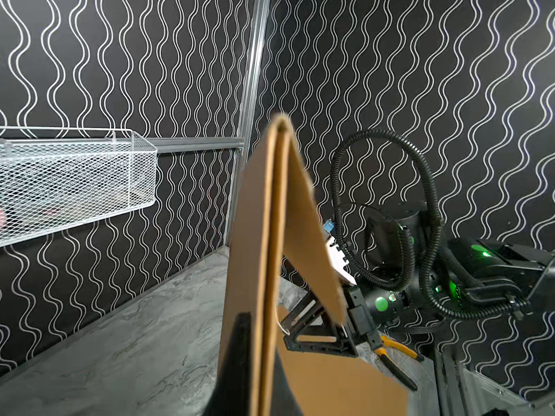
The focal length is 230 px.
Input: I want to know how far the point at (294, 56) is from the camera.
Output: Close to 715 mm.
Input: From the camera, how far is the point at (479, 159)?
Output: Looks like 558 mm.
Input: Which of the point at (472, 101) and the point at (442, 267) is the camera farther from?
Output: It's the point at (472, 101).
Input: Tell me the distance from the viewpoint to the point at (396, 53).
Output: About 584 mm.
